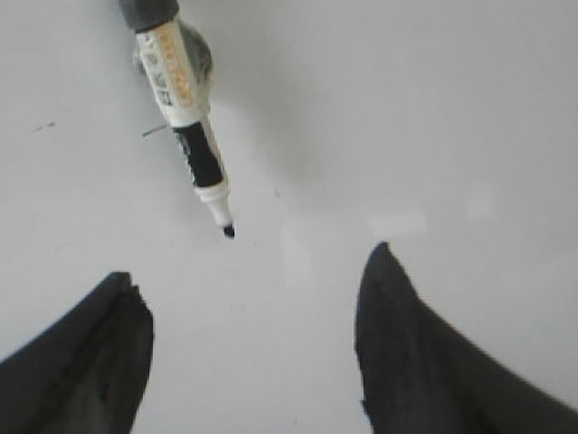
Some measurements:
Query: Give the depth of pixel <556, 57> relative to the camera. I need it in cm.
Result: 27.0 cm
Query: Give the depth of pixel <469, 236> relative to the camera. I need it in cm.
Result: 31.9 cm
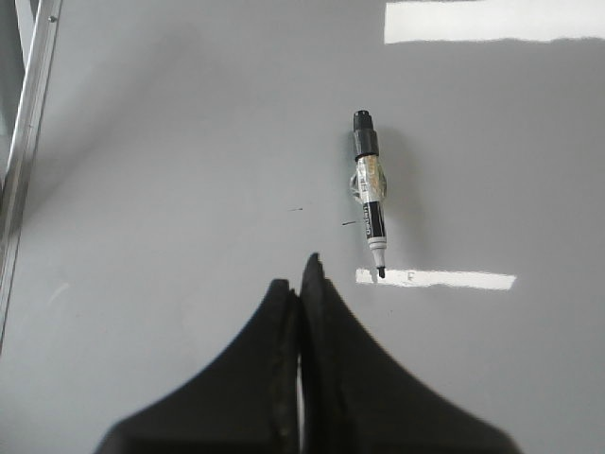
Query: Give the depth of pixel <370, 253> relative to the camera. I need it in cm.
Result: 38.0 cm
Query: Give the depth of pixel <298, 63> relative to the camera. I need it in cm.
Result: 41.8 cm
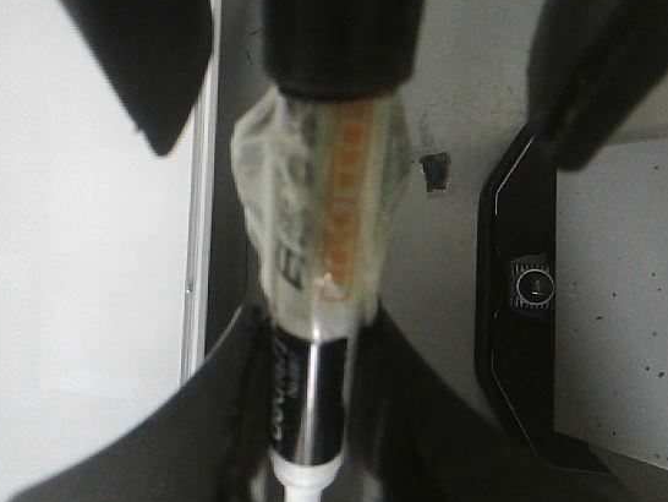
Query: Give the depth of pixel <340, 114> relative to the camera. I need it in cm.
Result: 7.8 cm
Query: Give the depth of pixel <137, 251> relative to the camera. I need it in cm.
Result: 35.9 cm
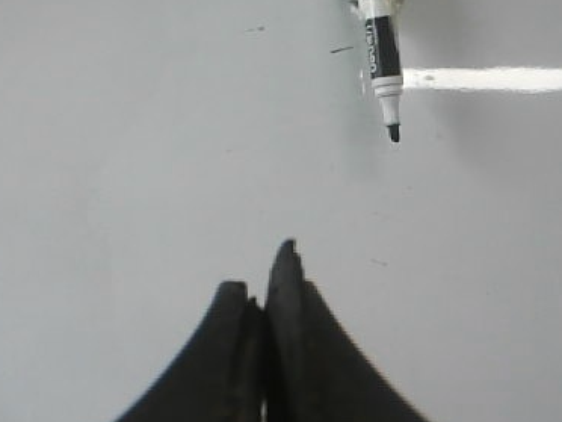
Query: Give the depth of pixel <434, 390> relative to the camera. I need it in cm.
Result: 38.8 cm
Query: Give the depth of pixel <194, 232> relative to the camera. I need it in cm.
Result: 38.2 cm
